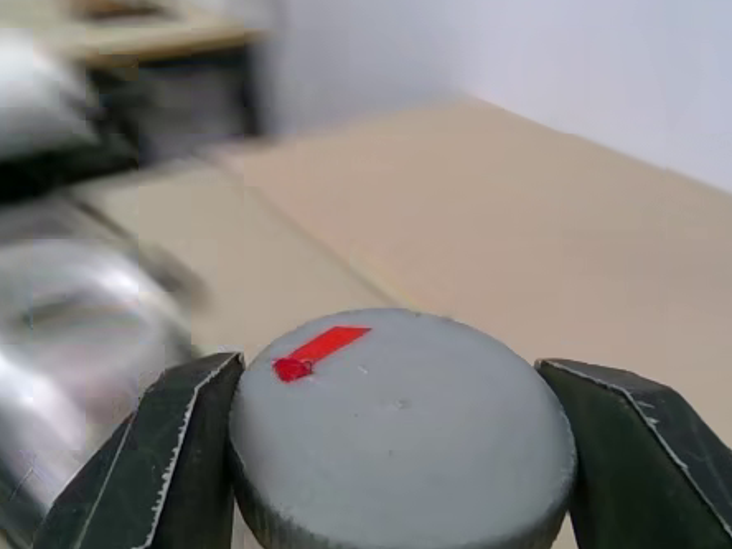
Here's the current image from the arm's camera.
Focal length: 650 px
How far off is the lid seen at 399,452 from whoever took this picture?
8.2 cm
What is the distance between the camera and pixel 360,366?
9.7 cm
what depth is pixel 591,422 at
8.3 cm
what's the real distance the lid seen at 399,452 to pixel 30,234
11.7 cm
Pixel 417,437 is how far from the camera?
8.4 cm
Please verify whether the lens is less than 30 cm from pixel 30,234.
yes
